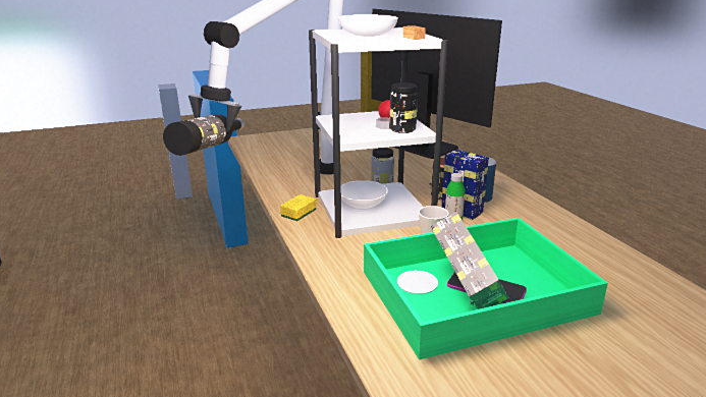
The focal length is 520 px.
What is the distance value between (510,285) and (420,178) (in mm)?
643

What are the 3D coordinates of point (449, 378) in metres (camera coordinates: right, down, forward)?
(0.165, 0.304, 0.882)

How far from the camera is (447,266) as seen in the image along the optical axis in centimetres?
119.9

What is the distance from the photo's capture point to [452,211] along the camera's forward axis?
4.559 ft

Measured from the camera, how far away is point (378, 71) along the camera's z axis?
2.025 meters

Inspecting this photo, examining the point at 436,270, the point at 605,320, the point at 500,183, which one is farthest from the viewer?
the point at 500,183

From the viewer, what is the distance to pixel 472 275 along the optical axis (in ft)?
3.319

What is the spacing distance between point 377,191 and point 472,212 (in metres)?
0.276

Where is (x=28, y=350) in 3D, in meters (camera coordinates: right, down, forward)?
(-1.376, 0.646, 2.278)

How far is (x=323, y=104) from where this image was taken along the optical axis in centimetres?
165.4

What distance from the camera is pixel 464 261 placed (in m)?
1.040

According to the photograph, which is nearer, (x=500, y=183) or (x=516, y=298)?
(x=516, y=298)

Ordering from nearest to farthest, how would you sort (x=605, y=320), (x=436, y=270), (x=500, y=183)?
(x=605, y=320)
(x=436, y=270)
(x=500, y=183)

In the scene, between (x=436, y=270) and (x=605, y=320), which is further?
(x=436, y=270)

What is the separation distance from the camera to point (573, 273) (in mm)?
1086

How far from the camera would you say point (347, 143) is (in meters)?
1.247

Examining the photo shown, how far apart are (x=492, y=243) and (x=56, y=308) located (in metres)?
2.207

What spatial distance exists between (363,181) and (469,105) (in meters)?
0.516

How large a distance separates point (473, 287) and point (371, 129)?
1.723ft

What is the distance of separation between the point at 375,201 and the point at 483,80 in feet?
2.005

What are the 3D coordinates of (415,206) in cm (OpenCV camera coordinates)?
(17.6, 2.1, 146.1)

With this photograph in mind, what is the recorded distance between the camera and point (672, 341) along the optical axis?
3.138 ft
